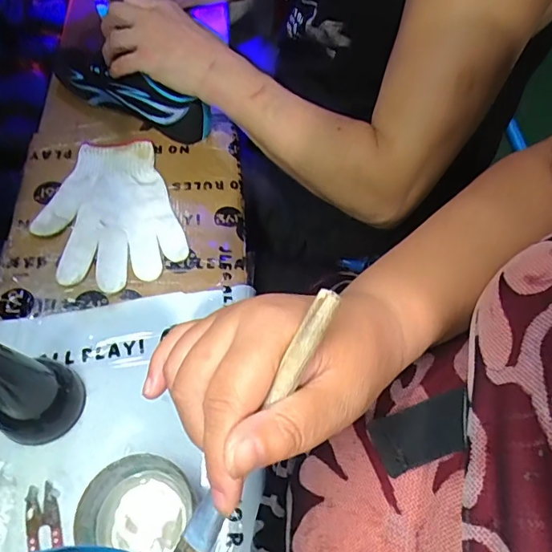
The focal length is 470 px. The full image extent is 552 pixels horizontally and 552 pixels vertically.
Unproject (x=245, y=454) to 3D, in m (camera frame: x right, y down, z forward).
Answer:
(-0.011, 0.066, 0.175)

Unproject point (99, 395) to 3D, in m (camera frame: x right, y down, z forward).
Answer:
(-0.158, 0.107, 0.423)

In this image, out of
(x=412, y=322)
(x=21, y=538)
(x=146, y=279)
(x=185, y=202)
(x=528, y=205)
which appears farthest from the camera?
(x=185, y=202)

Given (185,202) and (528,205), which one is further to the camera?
(185,202)

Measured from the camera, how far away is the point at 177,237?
510 mm

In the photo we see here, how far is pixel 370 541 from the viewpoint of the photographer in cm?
23.7

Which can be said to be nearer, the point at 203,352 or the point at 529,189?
the point at 203,352

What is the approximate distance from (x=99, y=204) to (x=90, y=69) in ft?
0.594

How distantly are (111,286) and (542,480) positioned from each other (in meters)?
0.407

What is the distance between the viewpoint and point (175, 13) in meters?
0.499

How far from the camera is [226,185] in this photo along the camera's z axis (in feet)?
1.857

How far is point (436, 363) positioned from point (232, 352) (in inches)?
5.56

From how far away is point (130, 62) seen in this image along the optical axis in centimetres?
50.3

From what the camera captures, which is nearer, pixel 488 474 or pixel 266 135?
pixel 488 474

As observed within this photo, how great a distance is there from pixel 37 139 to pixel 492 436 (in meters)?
0.592

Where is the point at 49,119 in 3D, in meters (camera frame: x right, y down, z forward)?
(-0.286, -0.198, 0.597)

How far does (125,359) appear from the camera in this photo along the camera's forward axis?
439 millimetres

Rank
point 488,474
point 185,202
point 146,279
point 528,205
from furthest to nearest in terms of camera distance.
point 185,202
point 146,279
point 528,205
point 488,474

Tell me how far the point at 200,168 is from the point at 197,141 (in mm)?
44

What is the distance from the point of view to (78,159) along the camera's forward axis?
0.558 metres

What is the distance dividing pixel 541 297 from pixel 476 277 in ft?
0.235

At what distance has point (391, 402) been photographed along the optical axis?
0.273 meters

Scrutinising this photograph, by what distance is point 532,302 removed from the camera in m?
0.208
